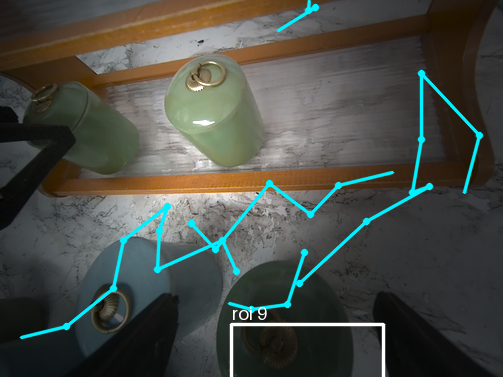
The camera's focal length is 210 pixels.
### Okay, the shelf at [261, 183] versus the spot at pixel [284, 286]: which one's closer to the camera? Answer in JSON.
{"value": "spot at pixel [284, 286]"}

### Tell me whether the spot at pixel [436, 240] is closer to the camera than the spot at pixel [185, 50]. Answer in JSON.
{"value": true}

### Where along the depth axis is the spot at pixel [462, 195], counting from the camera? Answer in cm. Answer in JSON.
{"value_cm": 17.7}

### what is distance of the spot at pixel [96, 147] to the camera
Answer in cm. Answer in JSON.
{"value_cm": 24.0}

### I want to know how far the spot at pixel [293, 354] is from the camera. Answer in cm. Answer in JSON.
{"value_cm": 10.4}

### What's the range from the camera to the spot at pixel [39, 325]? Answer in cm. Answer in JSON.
{"value_cm": 27.1}

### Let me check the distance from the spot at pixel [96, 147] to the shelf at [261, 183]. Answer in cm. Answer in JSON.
{"value_cm": 18.0}

